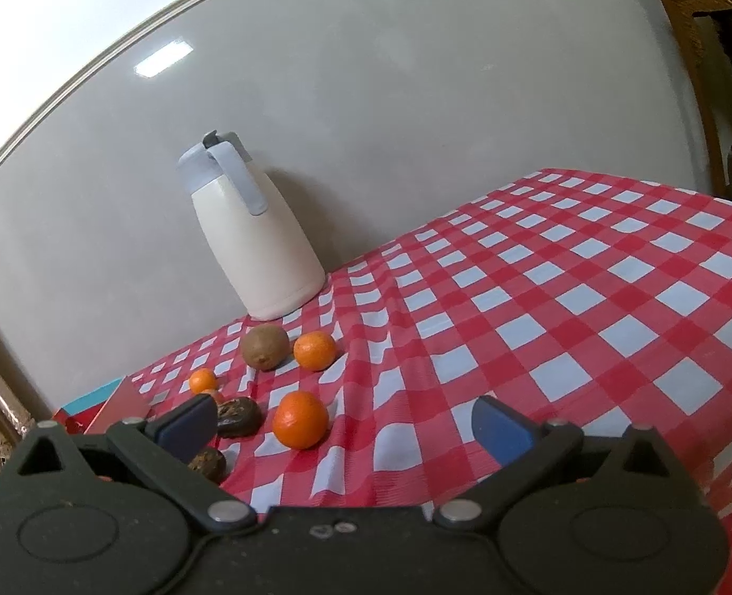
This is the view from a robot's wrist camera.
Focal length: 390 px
Question: what is distance between pixel (268, 591) and pixel (416, 18)
Report lengths in inches. Number only.
Answer: 27.4

Question: Distance of pixel (434, 285) from camera < 22 inches? Write 1 for yes and 0 for no.
Answer: 1

Question: what is distance of pixel (36, 202) to the camera
Report lengths in inches. Number only.
Answer: 20.9

Question: Can you tell how far pixel (416, 18) is from the camera, in inches? Number only.
Answer: 20.4

Question: Camera-to-pixel (252, 64) range, in inches? Number only.
Answer: 20.5

Question: What depth does the camera see pixel (268, 591) at, in inches? Number only.
Answer: 1.5

Question: Quick one: depth of pixel (510, 323), in inches? Number only.
Answer: 11.1

